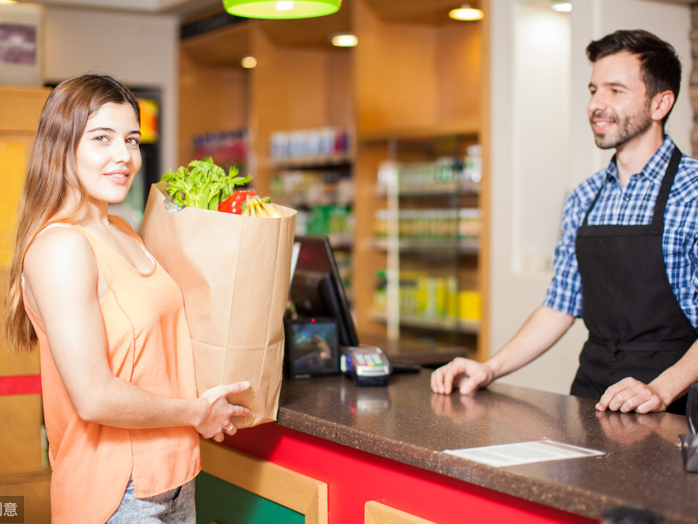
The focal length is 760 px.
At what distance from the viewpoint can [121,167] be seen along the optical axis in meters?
1.64

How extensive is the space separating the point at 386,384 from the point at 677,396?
0.84m

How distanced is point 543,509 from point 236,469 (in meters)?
1.05

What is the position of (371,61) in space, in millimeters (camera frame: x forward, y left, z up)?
(5892, -178, 1552)

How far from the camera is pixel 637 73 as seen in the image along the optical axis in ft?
7.78

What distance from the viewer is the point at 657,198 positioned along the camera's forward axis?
2308mm

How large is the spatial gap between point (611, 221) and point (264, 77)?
16.3 feet

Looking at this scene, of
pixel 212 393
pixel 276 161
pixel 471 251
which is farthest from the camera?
pixel 276 161

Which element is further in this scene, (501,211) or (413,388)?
(501,211)

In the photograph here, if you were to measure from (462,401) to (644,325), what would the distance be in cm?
63

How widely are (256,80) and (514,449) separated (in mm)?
5761

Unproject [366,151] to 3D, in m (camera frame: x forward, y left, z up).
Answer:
(5.92, -0.14, 0.86)

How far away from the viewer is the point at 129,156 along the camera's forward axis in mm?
1654

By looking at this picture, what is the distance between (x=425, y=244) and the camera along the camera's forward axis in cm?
552

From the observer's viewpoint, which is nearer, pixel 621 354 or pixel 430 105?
pixel 621 354

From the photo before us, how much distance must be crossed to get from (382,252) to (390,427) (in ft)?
14.1

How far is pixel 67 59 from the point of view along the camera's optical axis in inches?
277

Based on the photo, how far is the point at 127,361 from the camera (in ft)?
5.25

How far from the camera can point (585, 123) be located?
4033 mm

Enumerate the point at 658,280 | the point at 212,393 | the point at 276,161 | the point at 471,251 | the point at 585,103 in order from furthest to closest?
the point at 276,161, the point at 471,251, the point at 585,103, the point at 658,280, the point at 212,393

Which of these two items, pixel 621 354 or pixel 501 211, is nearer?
pixel 621 354

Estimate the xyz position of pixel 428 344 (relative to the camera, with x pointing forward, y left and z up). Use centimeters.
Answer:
(548, -58, -59)

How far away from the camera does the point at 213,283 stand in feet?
5.68
